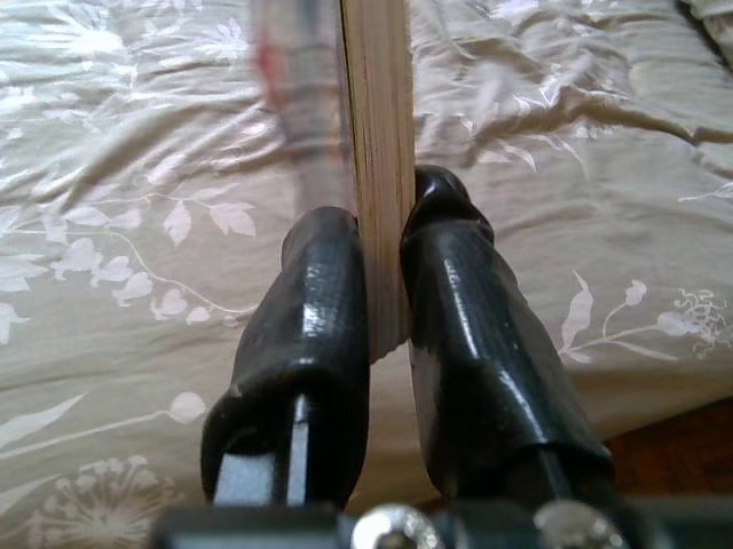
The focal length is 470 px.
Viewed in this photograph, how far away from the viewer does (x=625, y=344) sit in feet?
1.23

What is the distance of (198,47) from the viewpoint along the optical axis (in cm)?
45.6

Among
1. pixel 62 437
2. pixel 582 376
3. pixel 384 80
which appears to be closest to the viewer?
pixel 384 80

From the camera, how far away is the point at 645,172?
1.528 ft

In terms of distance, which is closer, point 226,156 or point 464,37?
point 226,156

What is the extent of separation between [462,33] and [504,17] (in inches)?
3.03

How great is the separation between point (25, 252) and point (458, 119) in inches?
15.52

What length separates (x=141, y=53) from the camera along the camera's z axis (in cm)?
44.1

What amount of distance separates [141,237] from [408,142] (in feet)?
1.09

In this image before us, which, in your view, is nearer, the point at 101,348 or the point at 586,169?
the point at 101,348

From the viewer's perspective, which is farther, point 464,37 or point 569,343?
point 464,37

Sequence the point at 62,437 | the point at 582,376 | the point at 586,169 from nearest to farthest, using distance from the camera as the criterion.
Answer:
the point at 62,437
the point at 582,376
the point at 586,169

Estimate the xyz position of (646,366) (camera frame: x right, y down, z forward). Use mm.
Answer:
(239, 82, 375)

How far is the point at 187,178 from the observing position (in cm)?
38.4

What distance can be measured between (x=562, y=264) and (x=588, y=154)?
0.477ft

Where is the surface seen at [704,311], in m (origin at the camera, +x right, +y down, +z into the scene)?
(0.304, 0.037, 0.395)

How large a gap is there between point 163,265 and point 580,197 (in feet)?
1.25

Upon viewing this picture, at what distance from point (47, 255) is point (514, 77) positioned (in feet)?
1.59

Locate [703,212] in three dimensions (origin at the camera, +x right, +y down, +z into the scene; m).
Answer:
(0.344, -0.058, 0.448)

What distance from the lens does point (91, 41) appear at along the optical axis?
438 mm

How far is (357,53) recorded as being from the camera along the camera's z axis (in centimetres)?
6.9

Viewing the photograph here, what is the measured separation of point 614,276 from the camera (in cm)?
40.0

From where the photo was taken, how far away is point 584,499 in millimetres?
66
